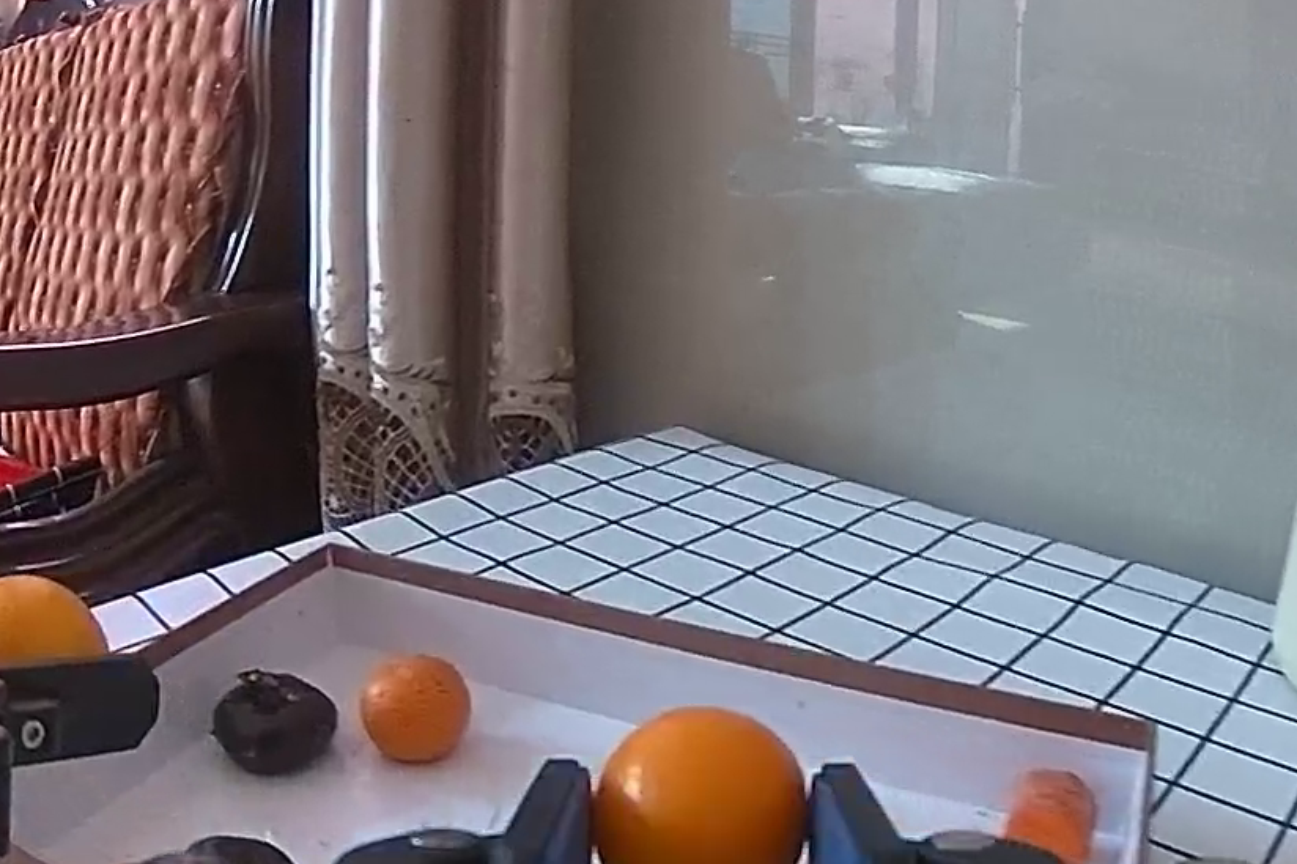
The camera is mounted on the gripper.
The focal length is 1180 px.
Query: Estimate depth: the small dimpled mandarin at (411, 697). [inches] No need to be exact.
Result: Approximately 15 in.
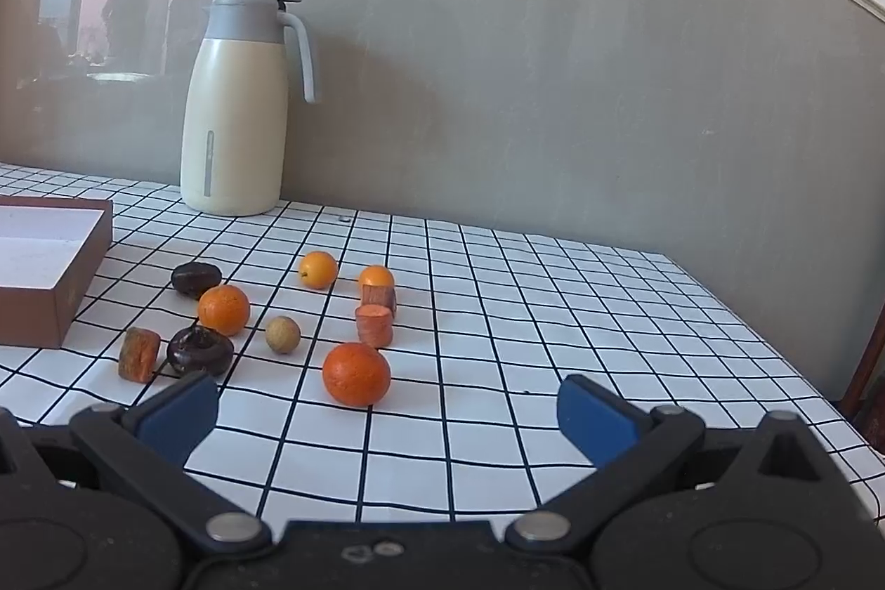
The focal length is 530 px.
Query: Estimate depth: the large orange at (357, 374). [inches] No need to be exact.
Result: Approximately 12 in.
